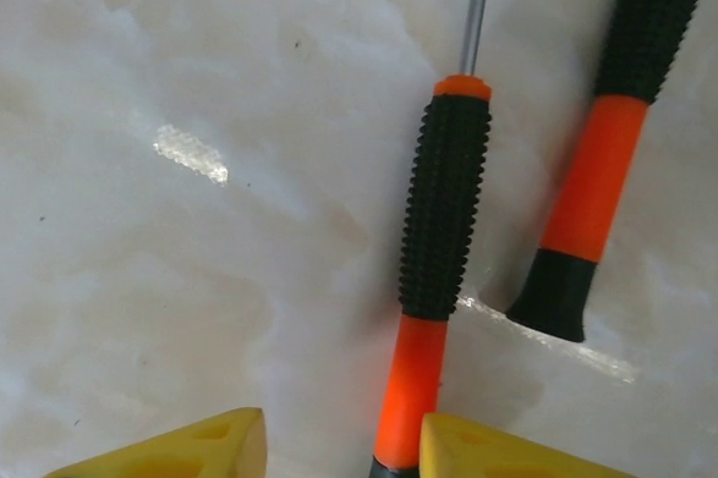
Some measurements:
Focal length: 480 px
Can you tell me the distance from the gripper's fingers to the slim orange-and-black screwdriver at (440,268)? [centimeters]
3.7 centimetres.
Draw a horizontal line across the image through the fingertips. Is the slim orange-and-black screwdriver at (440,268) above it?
Yes.
